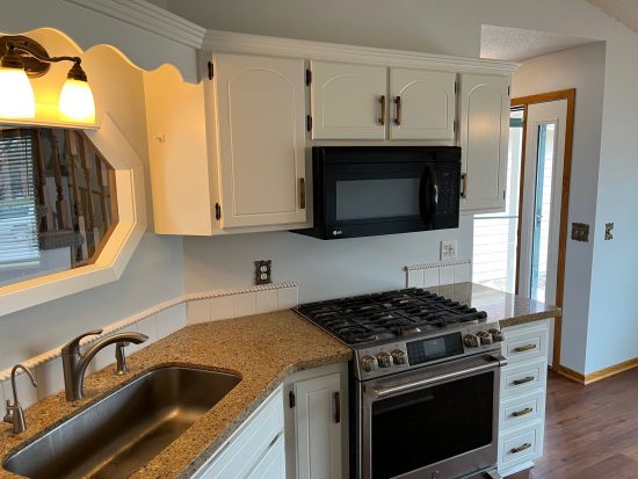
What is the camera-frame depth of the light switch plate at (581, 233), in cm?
336.2
